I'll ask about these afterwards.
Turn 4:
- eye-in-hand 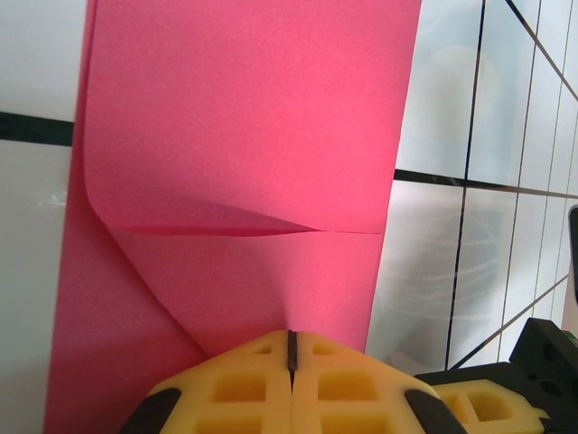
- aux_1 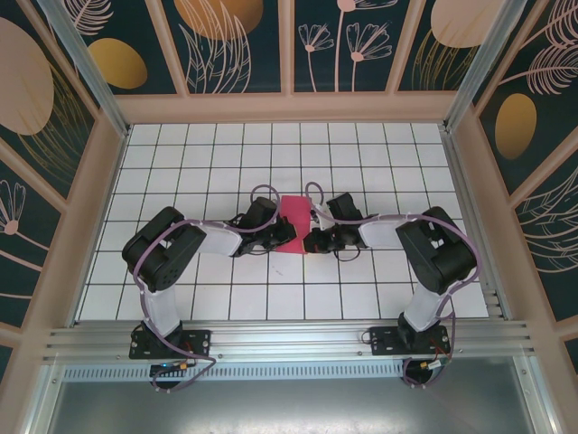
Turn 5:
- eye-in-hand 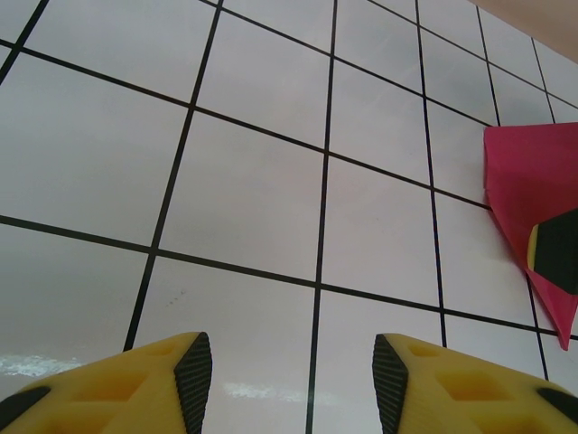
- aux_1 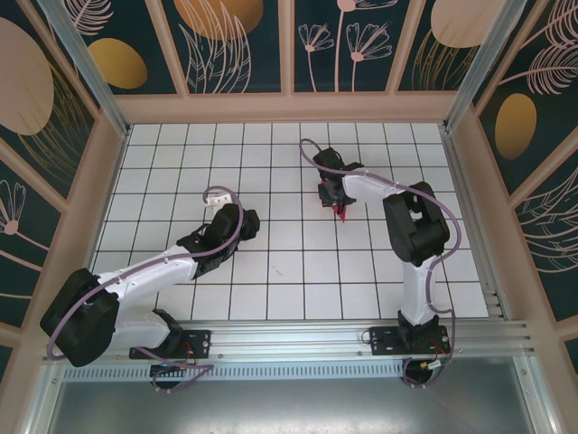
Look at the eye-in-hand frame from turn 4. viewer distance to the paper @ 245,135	8.1 cm
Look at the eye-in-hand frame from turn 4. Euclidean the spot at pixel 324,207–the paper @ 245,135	3.4 cm
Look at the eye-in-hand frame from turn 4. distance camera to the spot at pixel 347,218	11.1 cm
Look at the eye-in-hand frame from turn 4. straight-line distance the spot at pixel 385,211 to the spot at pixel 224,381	8.1 cm
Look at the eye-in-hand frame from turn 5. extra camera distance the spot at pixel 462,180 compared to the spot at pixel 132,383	24.3 cm
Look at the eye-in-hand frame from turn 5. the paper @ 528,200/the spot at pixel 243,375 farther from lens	the paper @ 528,200
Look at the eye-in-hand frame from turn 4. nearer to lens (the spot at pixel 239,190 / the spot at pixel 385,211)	the spot at pixel 239,190
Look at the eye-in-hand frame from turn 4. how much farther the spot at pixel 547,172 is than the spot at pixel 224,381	23.7 cm
